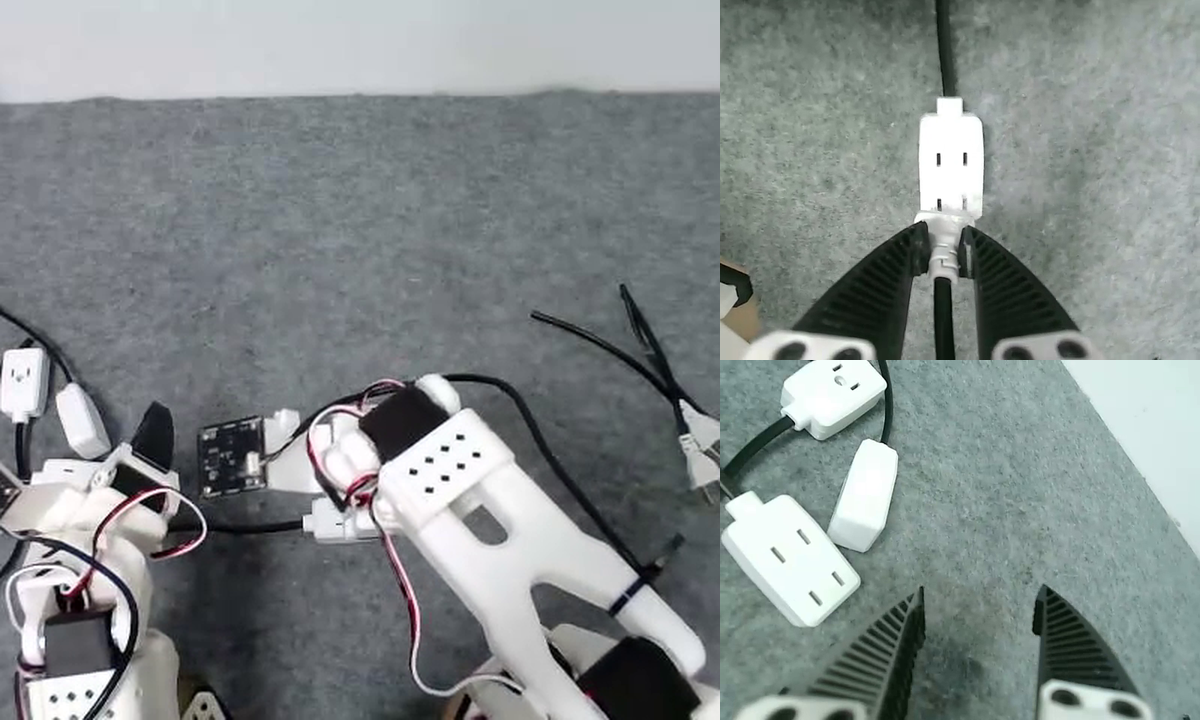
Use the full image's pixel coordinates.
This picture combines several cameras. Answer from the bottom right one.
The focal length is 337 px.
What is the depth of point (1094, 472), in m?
0.354
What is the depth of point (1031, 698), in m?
0.213
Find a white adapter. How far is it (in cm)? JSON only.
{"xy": [864, 494], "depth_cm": 15.1}
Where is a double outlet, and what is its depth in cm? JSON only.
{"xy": [790, 560], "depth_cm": 13.2}
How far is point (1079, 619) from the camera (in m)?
0.102
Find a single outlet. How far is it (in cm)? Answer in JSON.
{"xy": [832, 393], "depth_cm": 17.0}
